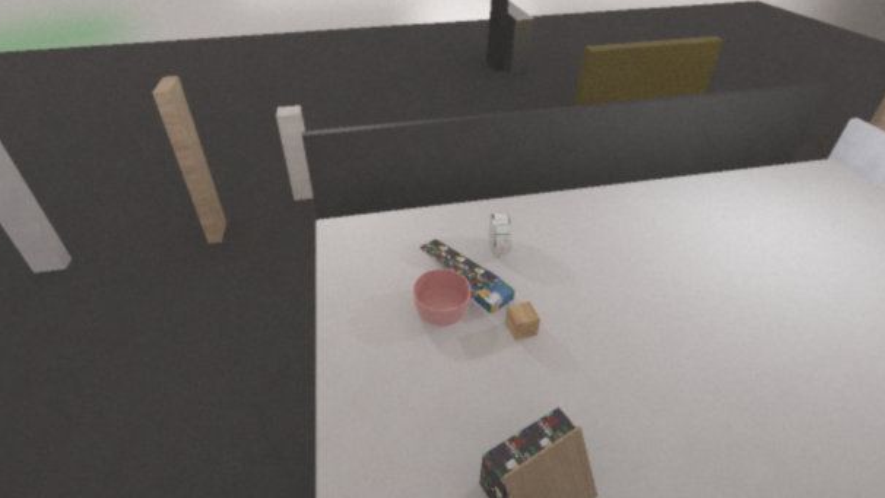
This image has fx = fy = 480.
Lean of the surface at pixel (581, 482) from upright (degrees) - 30 deg
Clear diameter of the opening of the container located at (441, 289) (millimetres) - 102 mm
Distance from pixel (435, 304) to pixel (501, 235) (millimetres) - 191 mm
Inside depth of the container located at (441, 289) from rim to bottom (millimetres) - 43 mm
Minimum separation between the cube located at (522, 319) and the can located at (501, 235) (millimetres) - 144 mm
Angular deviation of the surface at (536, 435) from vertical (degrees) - 90 deg
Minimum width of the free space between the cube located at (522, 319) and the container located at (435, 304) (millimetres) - 67 mm
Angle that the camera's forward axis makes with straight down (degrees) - 48 deg
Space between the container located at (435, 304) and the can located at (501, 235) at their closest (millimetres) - 108 mm
